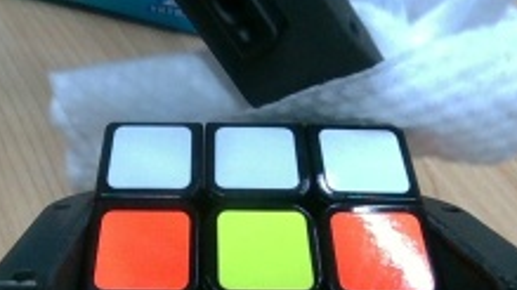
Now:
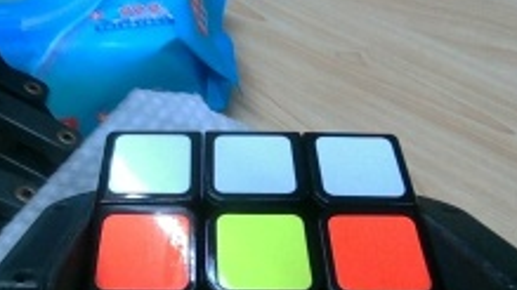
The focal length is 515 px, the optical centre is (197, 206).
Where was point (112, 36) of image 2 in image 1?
out of view
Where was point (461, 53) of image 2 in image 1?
hidden
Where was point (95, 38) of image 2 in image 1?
out of view
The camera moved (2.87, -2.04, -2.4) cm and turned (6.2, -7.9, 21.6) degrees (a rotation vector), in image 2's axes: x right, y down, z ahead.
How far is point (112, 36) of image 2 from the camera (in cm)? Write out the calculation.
Same point in image 1: out of view, so can't triangulate
Depth ≈ 25.1 cm
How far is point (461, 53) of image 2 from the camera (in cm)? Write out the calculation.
Same point in image 1: hidden, so can't triangulate
Depth ≈ 30.7 cm
